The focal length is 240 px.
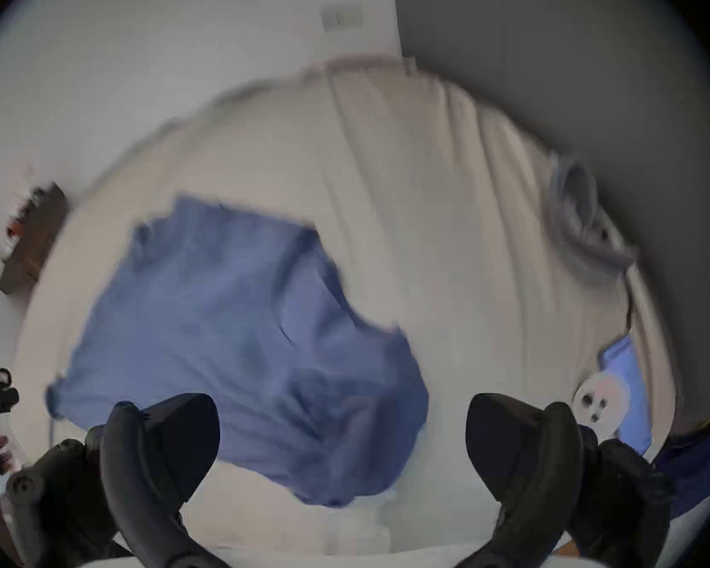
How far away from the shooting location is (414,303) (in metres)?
0.289

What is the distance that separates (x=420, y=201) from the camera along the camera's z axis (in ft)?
1.258

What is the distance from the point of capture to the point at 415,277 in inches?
12.16

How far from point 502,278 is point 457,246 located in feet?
0.255

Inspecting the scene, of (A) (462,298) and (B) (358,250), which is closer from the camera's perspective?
(A) (462,298)

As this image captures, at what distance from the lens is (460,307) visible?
0.911 ft

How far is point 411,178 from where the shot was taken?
1.353ft

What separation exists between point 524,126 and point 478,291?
41.3cm

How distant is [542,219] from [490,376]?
0.906 feet

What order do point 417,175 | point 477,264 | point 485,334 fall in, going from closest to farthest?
point 485,334 < point 477,264 < point 417,175

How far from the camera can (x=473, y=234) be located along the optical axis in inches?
13.22

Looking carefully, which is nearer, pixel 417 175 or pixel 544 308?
pixel 544 308

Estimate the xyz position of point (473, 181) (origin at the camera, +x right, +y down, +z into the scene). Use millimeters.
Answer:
(223, -190, 397)

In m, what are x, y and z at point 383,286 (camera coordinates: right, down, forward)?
(0.036, 0.003, 0.308)

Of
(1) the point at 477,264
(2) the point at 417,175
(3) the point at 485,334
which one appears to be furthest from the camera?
(2) the point at 417,175

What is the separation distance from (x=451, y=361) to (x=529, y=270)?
17.9 centimetres

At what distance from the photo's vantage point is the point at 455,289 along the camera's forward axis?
29.1cm

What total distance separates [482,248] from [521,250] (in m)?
0.065

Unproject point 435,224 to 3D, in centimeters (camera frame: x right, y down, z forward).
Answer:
(12.3, -9.0, 35.5)

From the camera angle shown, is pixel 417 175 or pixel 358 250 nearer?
pixel 358 250

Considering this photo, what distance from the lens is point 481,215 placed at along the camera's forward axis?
354 mm

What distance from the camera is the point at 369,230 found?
1.185 ft

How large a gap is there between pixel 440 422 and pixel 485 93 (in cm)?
70.4
